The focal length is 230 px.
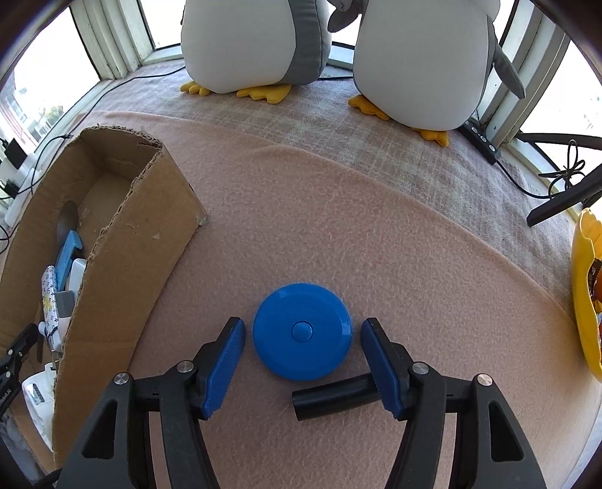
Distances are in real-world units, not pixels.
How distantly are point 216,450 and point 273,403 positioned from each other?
0.169 feet

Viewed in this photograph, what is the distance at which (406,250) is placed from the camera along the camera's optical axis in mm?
138

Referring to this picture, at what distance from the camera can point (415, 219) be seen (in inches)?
5.72

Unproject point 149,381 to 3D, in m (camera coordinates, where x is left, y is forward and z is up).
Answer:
(0.058, 0.065, -0.046)

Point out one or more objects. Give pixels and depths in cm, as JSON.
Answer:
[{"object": "short black cylinder", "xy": [331, 394], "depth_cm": 10.0}, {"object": "pink fleece blanket", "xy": [376, 233], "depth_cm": 14.2}, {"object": "open brown cardboard box", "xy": [150, 210], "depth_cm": 9.1}]

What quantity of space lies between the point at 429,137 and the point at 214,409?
9.86 inches

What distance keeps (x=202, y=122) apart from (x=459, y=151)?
0.258 meters

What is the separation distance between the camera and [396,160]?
0.545 ft

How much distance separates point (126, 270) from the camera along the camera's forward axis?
0.088m

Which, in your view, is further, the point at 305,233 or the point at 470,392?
the point at 305,233

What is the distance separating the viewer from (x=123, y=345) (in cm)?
9.9

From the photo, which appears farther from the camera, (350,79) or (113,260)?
(350,79)

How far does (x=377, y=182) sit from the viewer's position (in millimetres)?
153

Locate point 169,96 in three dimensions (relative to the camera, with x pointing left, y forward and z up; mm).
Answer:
(177, 215, 221)

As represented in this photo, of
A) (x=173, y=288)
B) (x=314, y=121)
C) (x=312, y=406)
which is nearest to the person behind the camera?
(x=312, y=406)

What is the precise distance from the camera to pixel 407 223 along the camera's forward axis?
144 millimetres

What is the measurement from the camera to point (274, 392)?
0.111 meters

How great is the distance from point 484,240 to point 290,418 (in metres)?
0.187
